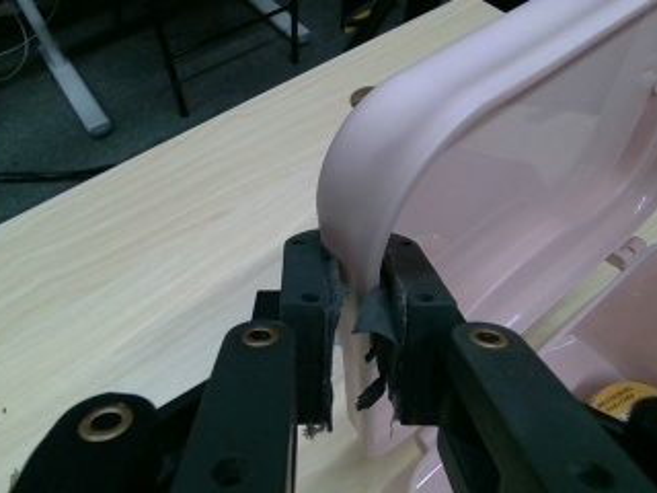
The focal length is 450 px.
[INFO] estimated depth of the spot at (x=341, y=426): 31 centimetres
[INFO] the spot at (x=419, y=391) distance from lens: 8 centimetres
[INFO] est. distance the spot at (x=419, y=391) to the spot at (x=29, y=179): 140 centimetres
